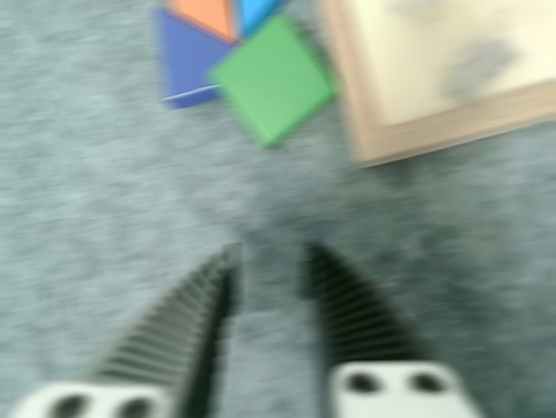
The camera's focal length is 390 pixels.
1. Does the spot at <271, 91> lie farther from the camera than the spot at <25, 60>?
No
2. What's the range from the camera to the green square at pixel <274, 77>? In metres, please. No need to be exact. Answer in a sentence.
Its depth is about 0.14m.
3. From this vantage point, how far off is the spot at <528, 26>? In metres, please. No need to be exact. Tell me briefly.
Somewhere near 0.13m.
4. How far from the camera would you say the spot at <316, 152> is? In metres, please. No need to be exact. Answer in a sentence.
It's roughly 0.15m from the lens.
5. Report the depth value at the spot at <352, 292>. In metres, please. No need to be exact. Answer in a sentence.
The depth is 0.10m.
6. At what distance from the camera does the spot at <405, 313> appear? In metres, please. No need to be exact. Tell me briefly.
About 0.13m.
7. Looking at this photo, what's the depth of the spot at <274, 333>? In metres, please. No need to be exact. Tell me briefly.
About 0.14m.
